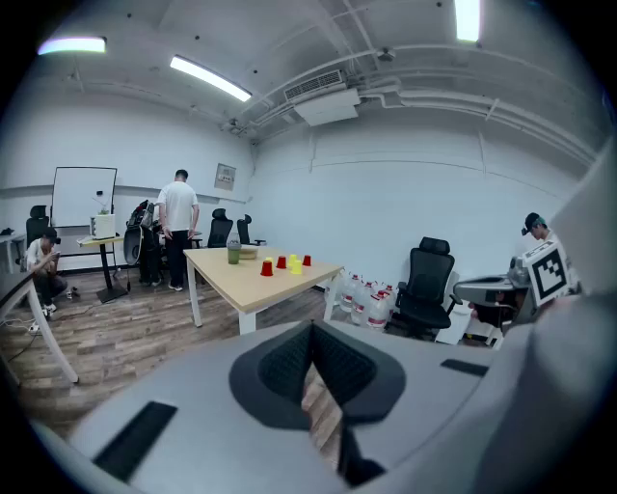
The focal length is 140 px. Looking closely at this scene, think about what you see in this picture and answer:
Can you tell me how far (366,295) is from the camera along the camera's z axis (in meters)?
1.479

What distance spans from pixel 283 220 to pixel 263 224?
606mm

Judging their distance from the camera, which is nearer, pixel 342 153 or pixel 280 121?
pixel 342 153

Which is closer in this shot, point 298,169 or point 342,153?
point 342,153

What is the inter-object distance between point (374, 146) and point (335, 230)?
4.581 feet

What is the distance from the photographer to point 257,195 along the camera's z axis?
10.374 ft

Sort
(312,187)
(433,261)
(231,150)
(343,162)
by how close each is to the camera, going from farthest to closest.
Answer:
(231,150) → (312,187) → (343,162) → (433,261)

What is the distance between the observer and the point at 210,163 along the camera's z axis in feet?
8.023

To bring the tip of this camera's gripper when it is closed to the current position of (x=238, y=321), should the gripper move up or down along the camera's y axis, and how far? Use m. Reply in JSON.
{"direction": "down", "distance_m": 0.718}

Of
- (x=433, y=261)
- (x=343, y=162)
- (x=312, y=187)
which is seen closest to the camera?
(x=433, y=261)

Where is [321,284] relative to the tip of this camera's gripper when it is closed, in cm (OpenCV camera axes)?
(20.8, 56.4, 227.9)

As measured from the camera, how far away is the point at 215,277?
638mm

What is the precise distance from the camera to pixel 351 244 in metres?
2.061

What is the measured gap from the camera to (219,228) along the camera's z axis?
2306 millimetres

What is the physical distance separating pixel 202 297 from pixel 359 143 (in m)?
3.112

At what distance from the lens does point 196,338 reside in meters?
0.952

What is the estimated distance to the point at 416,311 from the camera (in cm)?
114.0

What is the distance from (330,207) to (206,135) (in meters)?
2.960

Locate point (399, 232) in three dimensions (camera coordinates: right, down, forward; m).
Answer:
(1.168, -0.199, 1.685)

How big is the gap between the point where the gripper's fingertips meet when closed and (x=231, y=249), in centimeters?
88.5

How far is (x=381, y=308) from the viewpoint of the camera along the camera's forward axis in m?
1.294

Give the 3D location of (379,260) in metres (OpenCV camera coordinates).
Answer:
(0.958, 0.184, 1.850)

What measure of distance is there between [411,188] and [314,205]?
1452 millimetres

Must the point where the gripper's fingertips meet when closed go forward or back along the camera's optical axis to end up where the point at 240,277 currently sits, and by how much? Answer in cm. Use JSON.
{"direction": "forward", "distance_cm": 59.5}

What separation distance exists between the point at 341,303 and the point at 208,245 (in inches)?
95.85

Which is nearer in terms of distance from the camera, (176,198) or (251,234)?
(176,198)

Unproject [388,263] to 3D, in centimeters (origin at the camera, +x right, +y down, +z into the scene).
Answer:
(105.6, 21.9, 178.7)
